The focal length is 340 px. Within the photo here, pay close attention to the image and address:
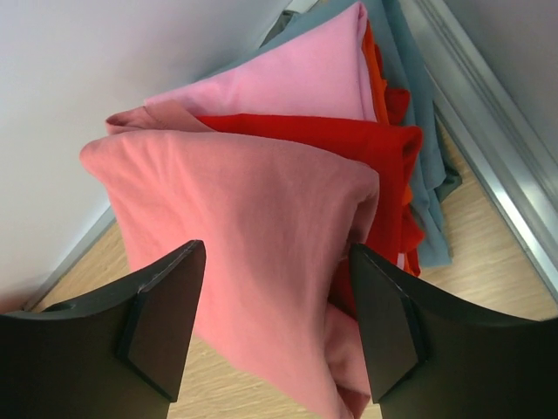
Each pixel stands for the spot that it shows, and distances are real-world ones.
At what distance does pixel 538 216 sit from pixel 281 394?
0.35m

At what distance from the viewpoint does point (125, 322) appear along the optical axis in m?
0.07

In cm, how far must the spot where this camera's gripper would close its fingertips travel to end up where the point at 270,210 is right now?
2.2

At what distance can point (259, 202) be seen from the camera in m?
0.17

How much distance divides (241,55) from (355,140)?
24.8cm

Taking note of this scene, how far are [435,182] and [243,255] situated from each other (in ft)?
0.56

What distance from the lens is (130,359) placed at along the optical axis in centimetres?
7.7

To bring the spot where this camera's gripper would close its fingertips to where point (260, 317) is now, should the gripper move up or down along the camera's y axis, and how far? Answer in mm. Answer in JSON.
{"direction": "down", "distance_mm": 40}

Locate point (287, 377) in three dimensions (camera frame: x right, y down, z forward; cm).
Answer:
(0.4, 10.0, 20.1)

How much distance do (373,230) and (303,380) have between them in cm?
9.0

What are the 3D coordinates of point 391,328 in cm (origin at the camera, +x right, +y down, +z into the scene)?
(3.0, 3.2, 9.1)

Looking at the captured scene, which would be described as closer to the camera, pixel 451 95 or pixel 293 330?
pixel 293 330

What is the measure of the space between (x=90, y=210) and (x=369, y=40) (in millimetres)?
514

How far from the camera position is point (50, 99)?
303 mm

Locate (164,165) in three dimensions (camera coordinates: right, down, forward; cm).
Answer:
(-7.5, -2.8, 22.2)

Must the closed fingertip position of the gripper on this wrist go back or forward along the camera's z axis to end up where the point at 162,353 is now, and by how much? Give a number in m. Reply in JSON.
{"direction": "back", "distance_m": 0.051}

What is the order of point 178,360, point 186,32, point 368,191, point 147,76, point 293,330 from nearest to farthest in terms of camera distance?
point 178,360 → point 368,191 → point 293,330 → point 186,32 → point 147,76

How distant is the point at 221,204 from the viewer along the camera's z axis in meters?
0.18

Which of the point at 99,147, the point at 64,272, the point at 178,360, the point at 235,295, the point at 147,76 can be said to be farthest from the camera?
the point at 64,272

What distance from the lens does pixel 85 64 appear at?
0.29 m

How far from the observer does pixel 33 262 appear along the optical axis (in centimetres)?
66.6

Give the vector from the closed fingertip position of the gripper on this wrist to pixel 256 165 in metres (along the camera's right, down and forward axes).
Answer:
(-0.009, -0.040, 0.020)

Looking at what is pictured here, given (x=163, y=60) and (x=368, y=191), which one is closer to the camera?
(x=368, y=191)

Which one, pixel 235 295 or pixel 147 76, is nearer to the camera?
pixel 235 295

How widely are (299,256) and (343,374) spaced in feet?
0.29

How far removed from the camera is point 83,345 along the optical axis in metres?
0.06

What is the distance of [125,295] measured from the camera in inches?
3.32
